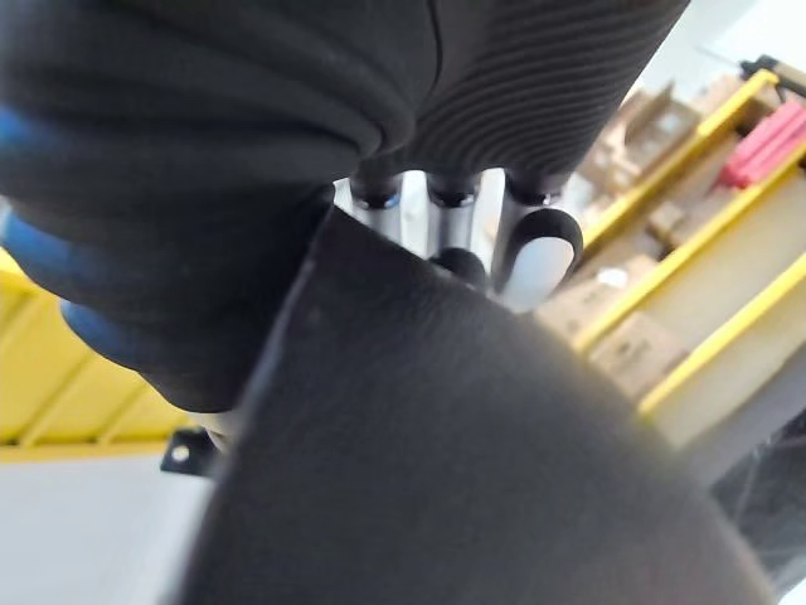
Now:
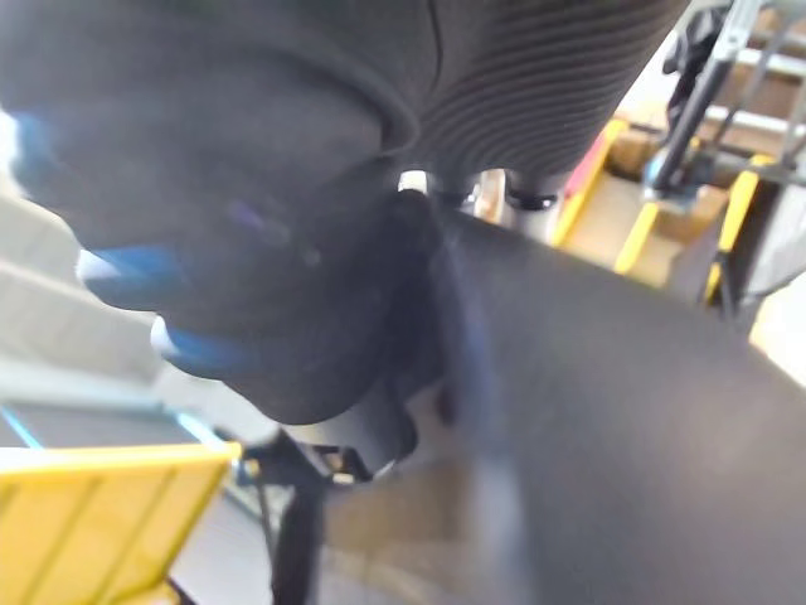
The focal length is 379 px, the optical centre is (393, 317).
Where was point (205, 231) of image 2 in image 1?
moved
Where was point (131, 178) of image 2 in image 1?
moved
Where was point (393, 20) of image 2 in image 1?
on the gripper
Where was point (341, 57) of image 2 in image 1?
on the gripper
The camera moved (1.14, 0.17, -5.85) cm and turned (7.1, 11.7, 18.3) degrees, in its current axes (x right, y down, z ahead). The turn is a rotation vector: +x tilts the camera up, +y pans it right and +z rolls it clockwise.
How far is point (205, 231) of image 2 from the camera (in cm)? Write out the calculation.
In image 1: it moved, so can't triangulate
Depth by eye ~ 4.7 cm
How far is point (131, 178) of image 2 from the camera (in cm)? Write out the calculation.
In image 1: it moved, so can't triangulate
Depth by eye ~ 4.3 cm
